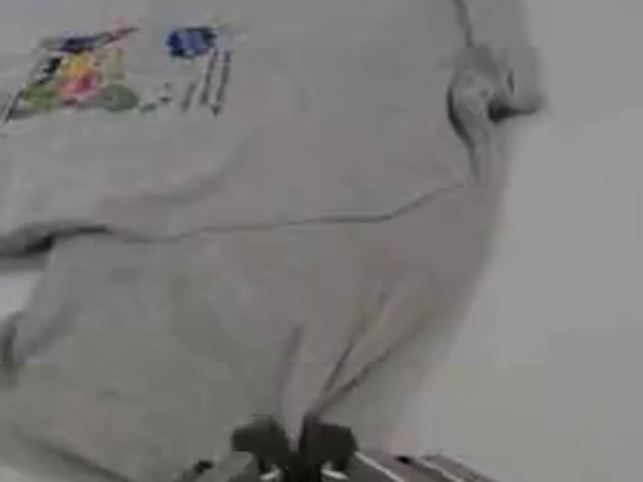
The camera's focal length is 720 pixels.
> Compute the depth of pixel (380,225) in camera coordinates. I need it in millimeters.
Roughly 314 millimeters.
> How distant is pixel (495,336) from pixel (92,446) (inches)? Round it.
Roughly 6 inches.
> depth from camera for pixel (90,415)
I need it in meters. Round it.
Roughly 0.24 meters.
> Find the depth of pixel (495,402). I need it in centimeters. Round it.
Roughly 23 centimeters.
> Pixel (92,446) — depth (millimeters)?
Roughly 227 millimeters.
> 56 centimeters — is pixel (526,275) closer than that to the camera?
Yes.
